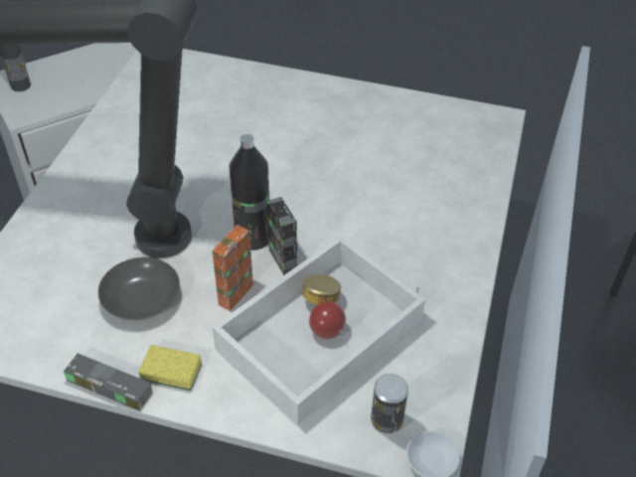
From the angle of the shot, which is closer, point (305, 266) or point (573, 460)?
point (305, 266)

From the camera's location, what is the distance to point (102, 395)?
1.721 meters

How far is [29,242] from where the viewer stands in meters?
2.011

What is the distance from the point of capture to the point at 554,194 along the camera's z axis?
2095 millimetres

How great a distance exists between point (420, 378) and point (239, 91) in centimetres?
106.8

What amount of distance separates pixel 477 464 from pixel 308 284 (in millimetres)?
1040

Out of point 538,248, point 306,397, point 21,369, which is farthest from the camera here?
point 538,248

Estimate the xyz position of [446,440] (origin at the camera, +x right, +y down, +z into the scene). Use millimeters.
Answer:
(252, 396, 1645)

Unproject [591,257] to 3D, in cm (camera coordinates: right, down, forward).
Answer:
(101.7, 7.2, 312.1)

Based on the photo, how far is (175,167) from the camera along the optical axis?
1917 millimetres

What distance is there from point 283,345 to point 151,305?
31.7 centimetres

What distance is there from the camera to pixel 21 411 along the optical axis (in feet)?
8.678

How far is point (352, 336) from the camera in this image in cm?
183.2

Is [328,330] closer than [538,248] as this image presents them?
Yes

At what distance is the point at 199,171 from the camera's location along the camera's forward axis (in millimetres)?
2191

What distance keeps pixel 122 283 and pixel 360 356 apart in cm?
58.3

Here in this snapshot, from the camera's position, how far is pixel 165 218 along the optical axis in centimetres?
189.1
